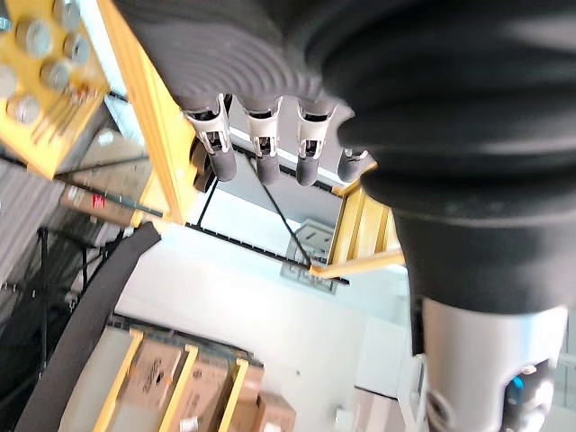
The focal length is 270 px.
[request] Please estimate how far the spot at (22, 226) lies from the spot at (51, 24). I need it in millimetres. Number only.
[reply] 1004
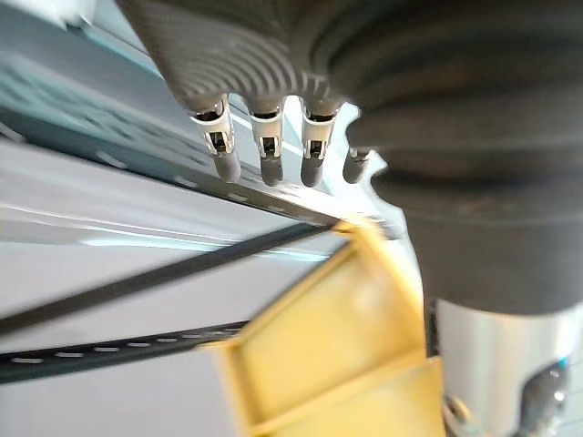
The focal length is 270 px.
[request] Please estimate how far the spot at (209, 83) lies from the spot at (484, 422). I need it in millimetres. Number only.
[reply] 130
